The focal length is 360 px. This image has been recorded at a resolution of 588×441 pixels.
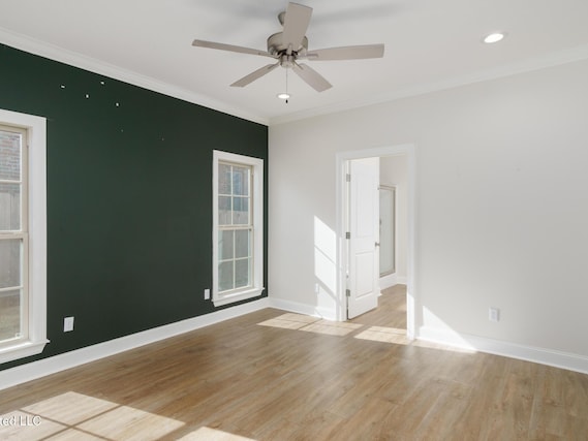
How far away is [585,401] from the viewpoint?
8.79ft

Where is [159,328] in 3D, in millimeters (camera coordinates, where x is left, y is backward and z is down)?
(1466, -3827, 1182)

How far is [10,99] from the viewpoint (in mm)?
2754

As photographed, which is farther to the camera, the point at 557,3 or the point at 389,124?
the point at 389,124

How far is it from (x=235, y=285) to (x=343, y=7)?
356 cm

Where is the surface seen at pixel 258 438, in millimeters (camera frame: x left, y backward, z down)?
(217, -2173, 1335)

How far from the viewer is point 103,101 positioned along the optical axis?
3350mm

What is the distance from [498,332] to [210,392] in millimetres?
2772

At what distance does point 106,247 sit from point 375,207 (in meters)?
3.59

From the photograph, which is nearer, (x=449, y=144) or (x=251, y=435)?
(x=251, y=435)

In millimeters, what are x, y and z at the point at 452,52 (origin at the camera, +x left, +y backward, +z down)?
(-1373, -3153, -1467)

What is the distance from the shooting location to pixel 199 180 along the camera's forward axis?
4.28 metres

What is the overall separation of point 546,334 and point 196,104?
4.32 meters

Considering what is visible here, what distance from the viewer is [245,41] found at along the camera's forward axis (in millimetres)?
2942

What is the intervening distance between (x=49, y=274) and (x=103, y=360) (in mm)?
952

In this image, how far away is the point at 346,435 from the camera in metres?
2.22

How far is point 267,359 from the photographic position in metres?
3.36

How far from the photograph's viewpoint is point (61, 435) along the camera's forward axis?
7.04 feet

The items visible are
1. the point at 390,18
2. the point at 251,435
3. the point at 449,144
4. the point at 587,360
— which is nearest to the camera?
the point at 251,435

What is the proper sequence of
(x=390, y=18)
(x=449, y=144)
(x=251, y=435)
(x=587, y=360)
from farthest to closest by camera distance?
(x=449, y=144)
(x=587, y=360)
(x=390, y=18)
(x=251, y=435)

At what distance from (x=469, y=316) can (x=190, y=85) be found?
3.83m

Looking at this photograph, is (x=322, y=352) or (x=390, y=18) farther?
(x=322, y=352)

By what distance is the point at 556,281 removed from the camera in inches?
129
